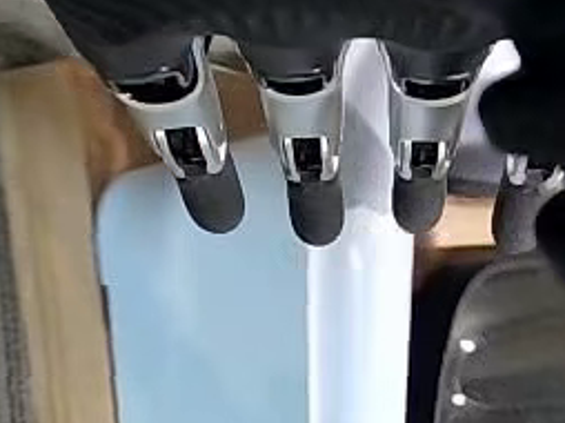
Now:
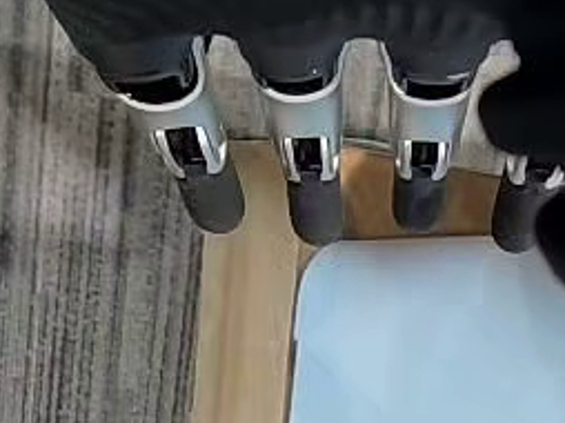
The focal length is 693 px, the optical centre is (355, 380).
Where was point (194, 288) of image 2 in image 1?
[3, 241]
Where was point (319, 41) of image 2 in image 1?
on the gripper
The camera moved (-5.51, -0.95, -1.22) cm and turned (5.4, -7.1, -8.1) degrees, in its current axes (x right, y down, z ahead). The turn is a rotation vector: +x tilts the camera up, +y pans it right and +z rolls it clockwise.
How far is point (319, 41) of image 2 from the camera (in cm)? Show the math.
Match in image 1: it moves with the camera, so can't triangulate
Estimated depth ≈ 8.4 cm
